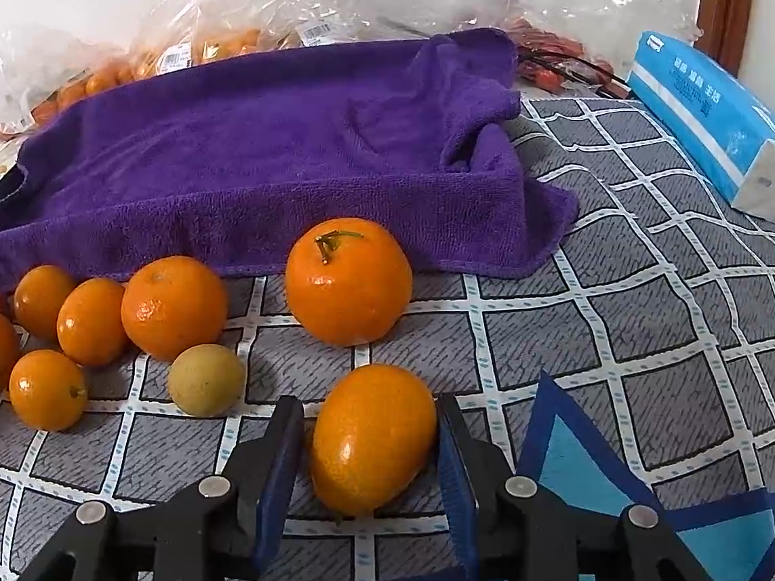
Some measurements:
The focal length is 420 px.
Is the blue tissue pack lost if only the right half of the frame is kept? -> no
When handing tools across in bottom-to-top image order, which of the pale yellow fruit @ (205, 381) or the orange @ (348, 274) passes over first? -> the pale yellow fruit
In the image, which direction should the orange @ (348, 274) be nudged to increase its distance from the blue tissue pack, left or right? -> left
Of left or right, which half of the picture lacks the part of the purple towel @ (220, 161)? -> right
